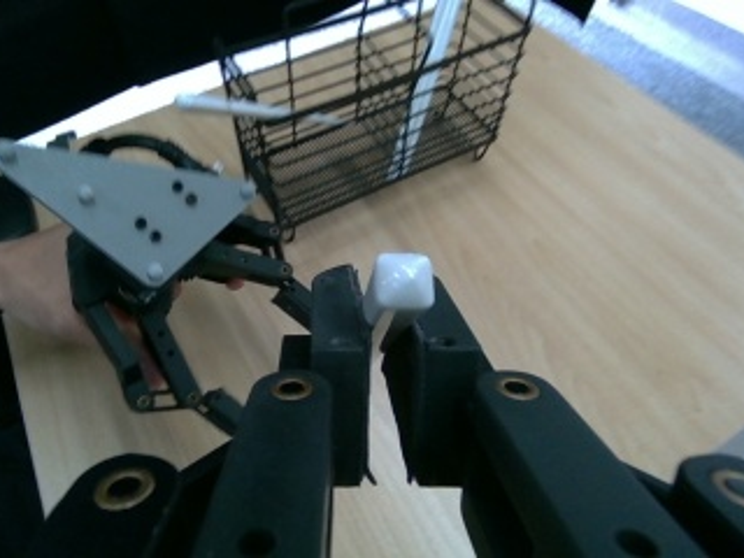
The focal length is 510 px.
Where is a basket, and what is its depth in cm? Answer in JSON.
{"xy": [354, 145], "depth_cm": 46.2}
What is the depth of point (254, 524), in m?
0.050
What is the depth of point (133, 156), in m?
0.475
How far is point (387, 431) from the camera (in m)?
0.320
